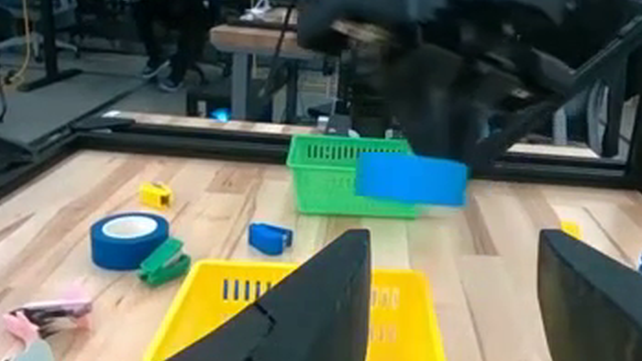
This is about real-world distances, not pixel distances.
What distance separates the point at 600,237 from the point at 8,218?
58.6 centimetres

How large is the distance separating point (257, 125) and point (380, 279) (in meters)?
0.54

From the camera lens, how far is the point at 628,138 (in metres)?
0.74

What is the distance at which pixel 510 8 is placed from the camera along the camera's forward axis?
32.0cm

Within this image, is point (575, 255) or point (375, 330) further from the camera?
point (375, 330)

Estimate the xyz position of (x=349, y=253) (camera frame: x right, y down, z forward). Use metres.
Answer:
(0.005, 0.011, 0.093)

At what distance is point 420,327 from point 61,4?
15.586 ft

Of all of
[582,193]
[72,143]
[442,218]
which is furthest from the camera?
[72,143]

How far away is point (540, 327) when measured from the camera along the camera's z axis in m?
0.45

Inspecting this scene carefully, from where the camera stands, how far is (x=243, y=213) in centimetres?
62.6

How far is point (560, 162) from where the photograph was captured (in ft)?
2.54

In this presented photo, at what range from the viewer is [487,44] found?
34.2cm

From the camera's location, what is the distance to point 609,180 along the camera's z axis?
74.4 centimetres

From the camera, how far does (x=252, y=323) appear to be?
71mm

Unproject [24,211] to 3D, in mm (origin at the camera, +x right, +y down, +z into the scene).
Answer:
(-279, 29, 611)

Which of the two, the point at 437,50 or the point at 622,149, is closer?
the point at 437,50

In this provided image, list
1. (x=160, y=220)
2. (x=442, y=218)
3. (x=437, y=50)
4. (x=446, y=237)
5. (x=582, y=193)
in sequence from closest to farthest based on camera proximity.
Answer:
(x=437, y=50), (x=160, y=220), (x=446, y=237), (x=442, y=218), (x=582, y=193)

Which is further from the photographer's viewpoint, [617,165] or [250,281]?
[617,165]

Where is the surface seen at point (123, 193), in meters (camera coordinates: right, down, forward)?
(-0.204, 0.013, 0.660)

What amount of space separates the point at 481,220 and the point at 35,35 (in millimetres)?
4547

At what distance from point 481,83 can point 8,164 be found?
1.792 feet

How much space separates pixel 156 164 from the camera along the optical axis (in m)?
0.75

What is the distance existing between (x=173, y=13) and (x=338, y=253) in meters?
4.27
